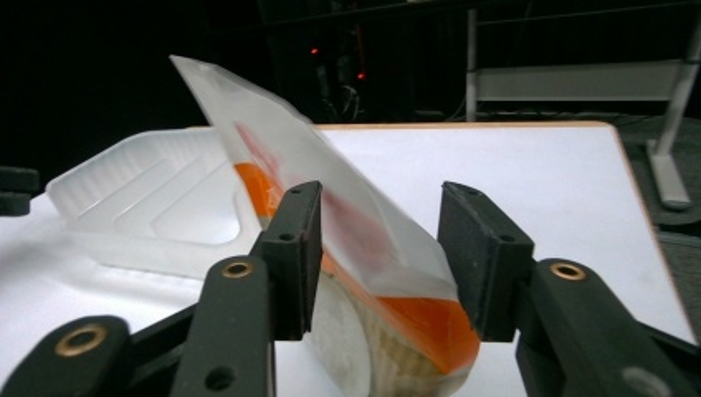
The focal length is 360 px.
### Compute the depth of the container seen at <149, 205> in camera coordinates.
34.6 cm

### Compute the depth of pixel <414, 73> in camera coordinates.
172.0 cm

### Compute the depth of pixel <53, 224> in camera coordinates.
48.0 cm

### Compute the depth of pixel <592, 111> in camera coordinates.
163.3 cm

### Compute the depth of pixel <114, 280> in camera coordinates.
35.0 cm

